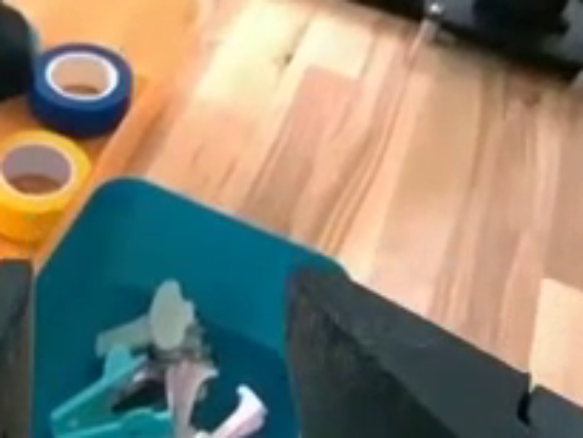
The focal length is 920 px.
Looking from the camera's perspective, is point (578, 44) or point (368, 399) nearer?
point (368, 399)

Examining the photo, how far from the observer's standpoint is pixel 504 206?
587 mm

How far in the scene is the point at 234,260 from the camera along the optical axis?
1.470ft

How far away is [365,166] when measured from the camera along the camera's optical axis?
582 mm

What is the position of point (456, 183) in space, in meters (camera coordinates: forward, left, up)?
(0.591, -0.095, 0.023)

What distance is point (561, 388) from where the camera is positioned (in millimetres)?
505

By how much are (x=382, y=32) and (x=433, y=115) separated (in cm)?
8.8

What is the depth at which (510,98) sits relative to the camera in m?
0.66

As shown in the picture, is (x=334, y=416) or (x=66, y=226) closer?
(x=334, y=416)

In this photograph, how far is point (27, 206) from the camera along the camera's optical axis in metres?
0.46

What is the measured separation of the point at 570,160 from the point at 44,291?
370 millimetres

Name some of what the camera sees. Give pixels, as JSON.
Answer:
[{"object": "blue bin", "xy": [288, 282]}]

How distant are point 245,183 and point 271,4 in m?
0.19

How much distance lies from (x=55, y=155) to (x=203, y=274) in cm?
11.0

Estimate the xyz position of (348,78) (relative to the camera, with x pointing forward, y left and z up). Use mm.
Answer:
(639, -35, 95)

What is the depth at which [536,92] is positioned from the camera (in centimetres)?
67.3

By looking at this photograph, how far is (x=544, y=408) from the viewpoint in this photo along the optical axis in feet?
0.26

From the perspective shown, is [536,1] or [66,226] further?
[536,1]
